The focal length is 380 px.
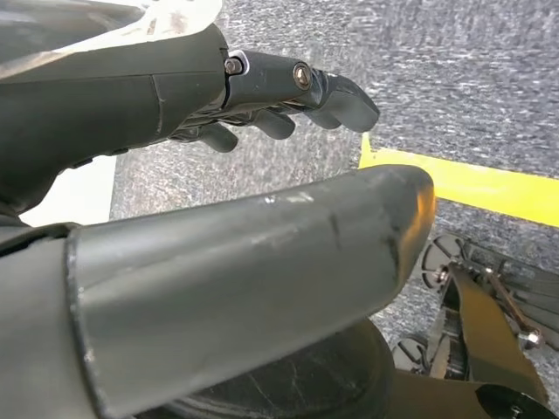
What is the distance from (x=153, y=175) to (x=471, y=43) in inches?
53.32

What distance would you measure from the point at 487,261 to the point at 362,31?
1.838 ft

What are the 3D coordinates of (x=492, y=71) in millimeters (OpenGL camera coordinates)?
(370, 241, -655)

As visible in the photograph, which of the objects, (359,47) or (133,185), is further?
(133,185)

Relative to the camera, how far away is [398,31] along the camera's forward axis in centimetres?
78.5

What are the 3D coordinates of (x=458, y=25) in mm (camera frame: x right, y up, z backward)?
(332, 341, -694)

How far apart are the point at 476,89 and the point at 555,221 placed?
261 millimetres

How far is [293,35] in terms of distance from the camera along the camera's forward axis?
101.7 cm

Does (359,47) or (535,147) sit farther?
(359,47)

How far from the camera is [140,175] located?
5.761 ft

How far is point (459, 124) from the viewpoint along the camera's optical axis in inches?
27.52

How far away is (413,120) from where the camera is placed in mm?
766

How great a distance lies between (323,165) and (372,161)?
0.552 ft

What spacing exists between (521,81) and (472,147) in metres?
0.127

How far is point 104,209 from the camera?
195.1 centimetres

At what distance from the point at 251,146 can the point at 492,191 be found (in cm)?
72.2

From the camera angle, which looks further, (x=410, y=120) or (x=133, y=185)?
(x=133, y=185)

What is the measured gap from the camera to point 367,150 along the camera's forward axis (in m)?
0.851

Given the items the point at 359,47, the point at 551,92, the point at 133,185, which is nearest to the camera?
the point at 551,92

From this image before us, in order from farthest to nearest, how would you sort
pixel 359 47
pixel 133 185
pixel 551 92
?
pixel 133 185
pixel 359 47
pixel 551 92

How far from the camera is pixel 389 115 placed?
80.9 cm

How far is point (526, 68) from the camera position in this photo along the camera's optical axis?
2.026 ft

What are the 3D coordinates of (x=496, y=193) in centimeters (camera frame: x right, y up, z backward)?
(37.5, 2.8, -65.3)
